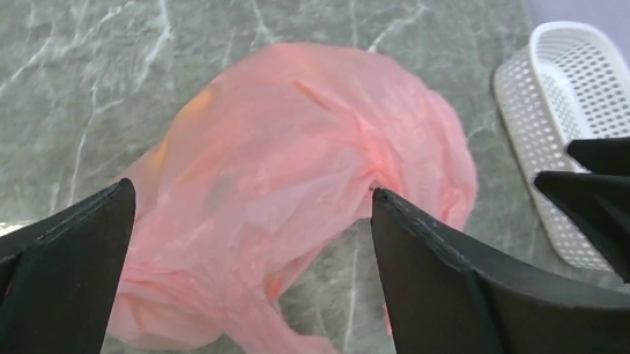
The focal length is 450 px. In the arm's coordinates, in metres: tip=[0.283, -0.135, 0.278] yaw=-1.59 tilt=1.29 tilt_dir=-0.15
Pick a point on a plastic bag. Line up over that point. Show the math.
Plastic bag: pixel (273, 159)
Going straight down, the gripper lands at: (154, 251)
Error right in the picture ~ 0.066 m
Error up in the picture ~ 0.062 m
Picture right, in the arm's axes = (cos(yaw), sin(yaw)) = (cos(-1.59), sin(-1.59)) = (-0.019, -1.000)
Picture up, in the arm's axes = (-sin(yaw), cos(yaw)) = (1.000, -0.019)
Move = error right * picture right + error up * picture up = 0.066 * (-0.019, -1.000) + 0.062 * (1.000, -0.019) = (0.061, -0.067) m
Goal = tip + move = (0.283, -0.135) + (0.061, -0.067) = (0.344, -0.202) m
Distance to move = sqrt(0.061**2 + (-0.067)**2) = 0.091 m
Lined up to begin with (within 0.02 m)? 0.091 >= 0.02, so no
